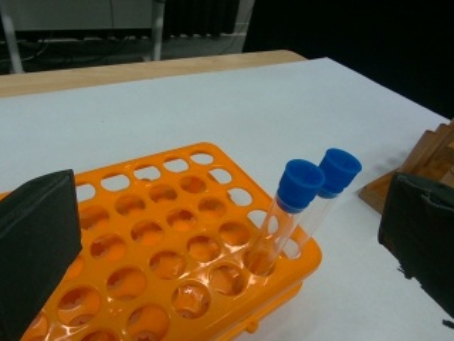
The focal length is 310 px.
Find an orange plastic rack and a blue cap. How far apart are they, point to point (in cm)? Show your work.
Orange plastic rack: pixel (159, 284), depth ~ 14.9 cm
Blue cap: pixel (302, 178), depth ~ 12.4 cm
Gap across the image ~ 8.0 cm
Depth gap = 14.9 - 12.4 = 2.5 cm
Distance = sqrt(gap across the image**2 + depth gap**2) = sqrt(8.0**2 + 2.5**2) = 8.4 cm
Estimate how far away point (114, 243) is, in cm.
16.8
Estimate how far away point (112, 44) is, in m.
2.072
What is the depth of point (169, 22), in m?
2.219
